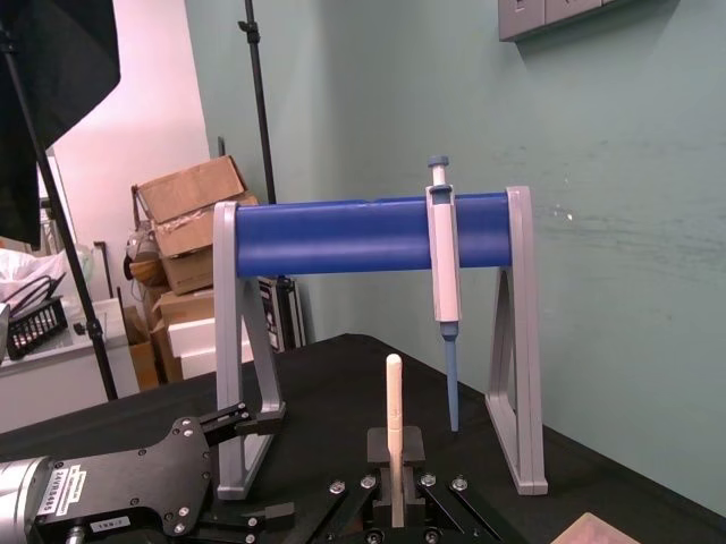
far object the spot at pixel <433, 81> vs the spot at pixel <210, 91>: the spot at pixel <210, 91>
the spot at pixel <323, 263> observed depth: 420 millimeters
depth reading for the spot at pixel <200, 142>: 2397 millimeters
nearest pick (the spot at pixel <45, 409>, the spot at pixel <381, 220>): the spot at pixel <381, 220>
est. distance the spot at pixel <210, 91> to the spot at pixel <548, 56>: 1913 millimeters
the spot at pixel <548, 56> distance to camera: 703 millimeters
